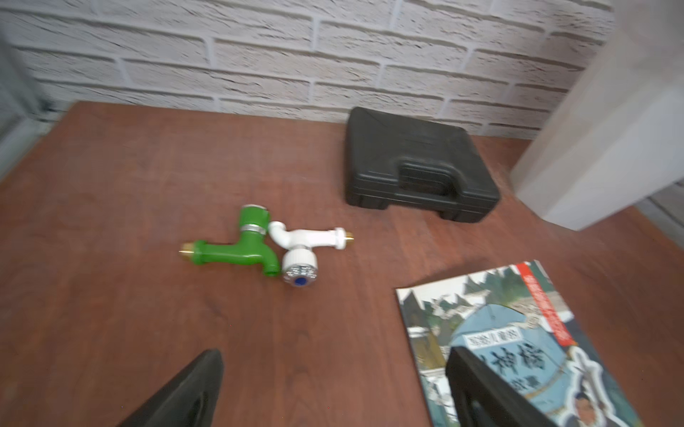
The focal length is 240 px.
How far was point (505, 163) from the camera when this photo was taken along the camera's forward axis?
21.26 inches

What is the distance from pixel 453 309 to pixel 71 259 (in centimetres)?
43.9

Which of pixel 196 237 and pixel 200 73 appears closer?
pixel 196 237

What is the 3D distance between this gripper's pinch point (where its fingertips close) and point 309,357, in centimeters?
17.4

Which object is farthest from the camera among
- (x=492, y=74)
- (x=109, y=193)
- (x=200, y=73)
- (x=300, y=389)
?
(x=492, y=74)

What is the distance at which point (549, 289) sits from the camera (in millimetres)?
327

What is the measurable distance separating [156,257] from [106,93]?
1.197ft

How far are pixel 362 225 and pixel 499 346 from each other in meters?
0.21

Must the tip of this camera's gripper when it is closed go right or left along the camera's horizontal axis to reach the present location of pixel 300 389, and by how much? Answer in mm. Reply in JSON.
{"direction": "left", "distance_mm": 36}

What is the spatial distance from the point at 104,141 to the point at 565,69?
893 mm

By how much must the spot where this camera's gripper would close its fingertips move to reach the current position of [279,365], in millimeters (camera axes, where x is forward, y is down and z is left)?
(141, 88, 58)

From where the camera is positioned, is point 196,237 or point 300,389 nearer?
point 300,389

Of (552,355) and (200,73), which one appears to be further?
(200,73)

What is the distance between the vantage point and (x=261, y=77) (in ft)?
1.53

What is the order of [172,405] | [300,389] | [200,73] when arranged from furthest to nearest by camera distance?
[200,73] > [300,389] > [172,405]

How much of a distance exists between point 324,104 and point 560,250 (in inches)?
20.06

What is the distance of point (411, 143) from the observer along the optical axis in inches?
15.69

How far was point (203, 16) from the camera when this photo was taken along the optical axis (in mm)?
388

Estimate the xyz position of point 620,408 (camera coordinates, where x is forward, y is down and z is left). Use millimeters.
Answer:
(261, 198, -311)

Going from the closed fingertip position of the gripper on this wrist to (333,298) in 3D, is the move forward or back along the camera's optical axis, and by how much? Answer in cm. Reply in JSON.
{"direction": "forward", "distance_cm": 19.0}

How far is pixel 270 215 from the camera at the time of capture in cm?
34.1

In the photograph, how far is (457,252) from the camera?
1.180 feet

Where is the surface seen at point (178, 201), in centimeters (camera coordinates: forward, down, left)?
(33.1, -1.9, 22.2)

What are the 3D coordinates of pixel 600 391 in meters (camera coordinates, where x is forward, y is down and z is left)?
(0.268, 0.185, -0.296)

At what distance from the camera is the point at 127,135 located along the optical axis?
39.9cm

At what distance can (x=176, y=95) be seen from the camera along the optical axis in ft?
1.50

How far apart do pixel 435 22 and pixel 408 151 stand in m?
0.27
